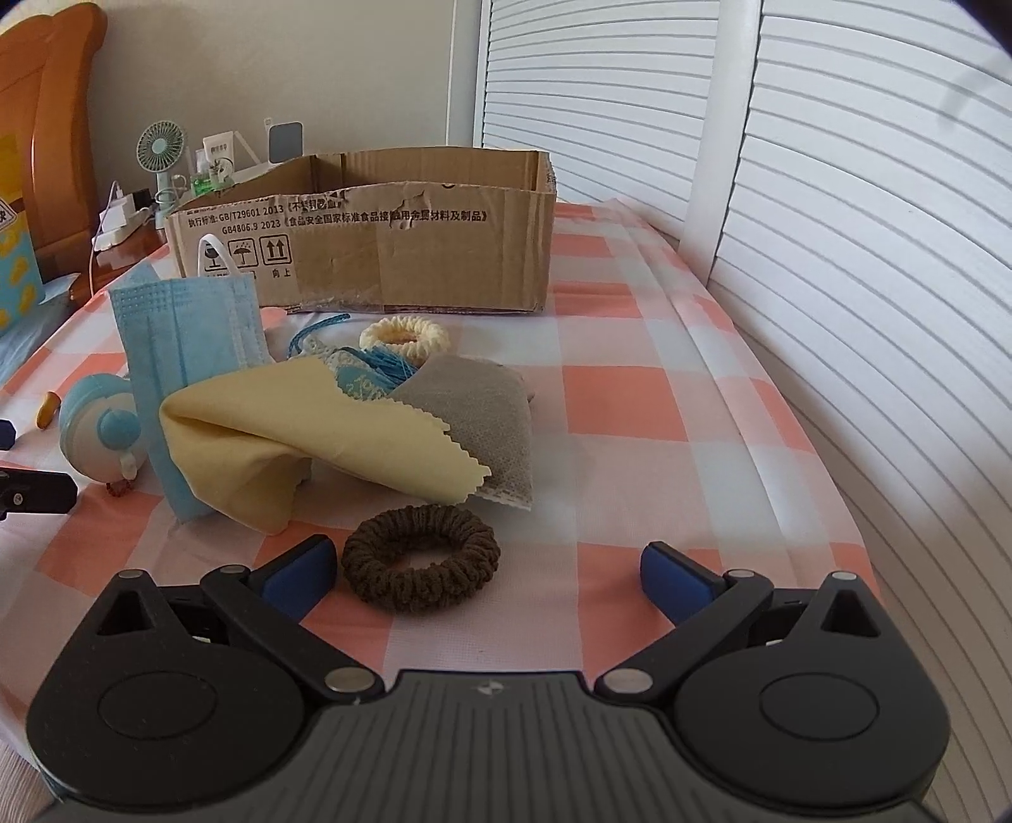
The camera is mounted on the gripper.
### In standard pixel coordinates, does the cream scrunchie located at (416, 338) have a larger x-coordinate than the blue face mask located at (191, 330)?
yes

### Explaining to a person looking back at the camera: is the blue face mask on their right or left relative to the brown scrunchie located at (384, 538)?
right

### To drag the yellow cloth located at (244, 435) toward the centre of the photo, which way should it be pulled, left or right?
right

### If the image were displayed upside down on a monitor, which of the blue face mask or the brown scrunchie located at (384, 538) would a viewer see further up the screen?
the brown scrunchie

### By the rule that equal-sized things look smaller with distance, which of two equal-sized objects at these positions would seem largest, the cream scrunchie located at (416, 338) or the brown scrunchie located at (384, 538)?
the brown scrunchie

